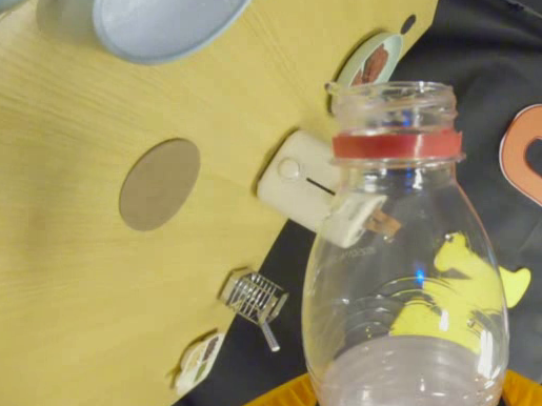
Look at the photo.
1. How far from the camera would you say the coaster near (x=159, y=183) is?
[a] 0.34 metres [b] 0.55 metres [c] 0.21 metres
[a]
2. depth from camera for the bottle near (x=404, y=296)
[a] 0.15 metres [b] 0.07 metres [c] 0.29 metres [d] 0.04 metres
[b]
3. how far away is pixel (x=435, y=35) from the camera in this shot
[a] 0.80 metres [b] 1.53 metres
[a]
4. Report the depth value at pixel (x=458, y=65).
[a] 1.65 metres [b] 0.35 metres [c] 0.77 metres
[c]
5. Estimate how far the coaster near (x=159, y=183) lies from pixel (x=435, y=35) in the physical scene.
[a] 2.19 metres [b] 3.45 metres [c] 0.88 metres [d] 1.39 metres
[c]
